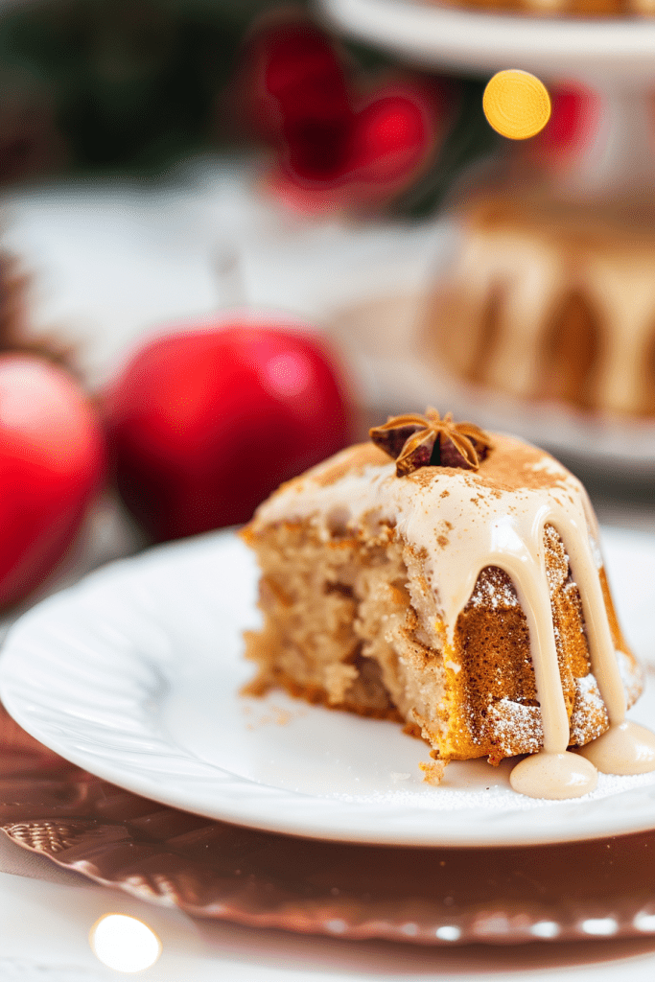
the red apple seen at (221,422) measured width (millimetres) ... 70
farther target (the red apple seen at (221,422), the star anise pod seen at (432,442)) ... red apple
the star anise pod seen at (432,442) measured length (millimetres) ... 27
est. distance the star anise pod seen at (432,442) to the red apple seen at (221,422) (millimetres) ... 121
